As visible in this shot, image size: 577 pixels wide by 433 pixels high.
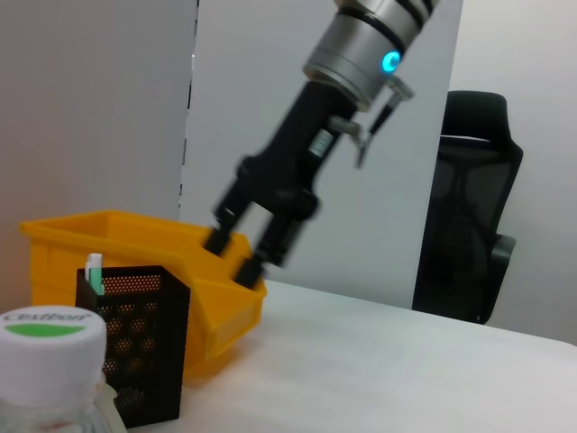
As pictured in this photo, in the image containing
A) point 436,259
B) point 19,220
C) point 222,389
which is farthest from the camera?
point 436,259

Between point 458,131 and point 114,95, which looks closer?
point 114,95

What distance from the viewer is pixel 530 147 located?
240.2 cm

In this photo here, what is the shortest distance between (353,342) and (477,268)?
1617 millimetres

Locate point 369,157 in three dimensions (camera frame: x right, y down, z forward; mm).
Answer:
(134, -94, 847)

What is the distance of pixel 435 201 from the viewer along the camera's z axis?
2.26m

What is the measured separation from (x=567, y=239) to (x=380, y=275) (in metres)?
1.92

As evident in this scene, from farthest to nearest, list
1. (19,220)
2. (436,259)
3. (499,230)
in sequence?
(499,230), (436,259), (19,220)

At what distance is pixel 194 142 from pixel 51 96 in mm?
304

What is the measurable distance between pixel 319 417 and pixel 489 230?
1.86m

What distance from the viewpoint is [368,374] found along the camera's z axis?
1.882 ft

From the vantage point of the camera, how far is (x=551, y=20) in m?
2.30

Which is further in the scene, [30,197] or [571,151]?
[571,151]

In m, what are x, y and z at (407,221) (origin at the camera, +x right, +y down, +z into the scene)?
(0.195, 0.005, 0.851)

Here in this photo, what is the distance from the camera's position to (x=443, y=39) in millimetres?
807

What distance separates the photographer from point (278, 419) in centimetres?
46.5

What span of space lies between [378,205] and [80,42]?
475 millimetres

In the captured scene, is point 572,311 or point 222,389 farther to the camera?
point 572,311

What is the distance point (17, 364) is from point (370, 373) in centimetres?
47.9

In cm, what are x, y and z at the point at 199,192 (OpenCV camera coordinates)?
(-13.6, -4.3, 90.4)

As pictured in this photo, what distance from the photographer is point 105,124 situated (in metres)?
0.70

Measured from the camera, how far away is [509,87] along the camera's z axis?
237.1 cm

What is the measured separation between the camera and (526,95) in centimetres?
236.5
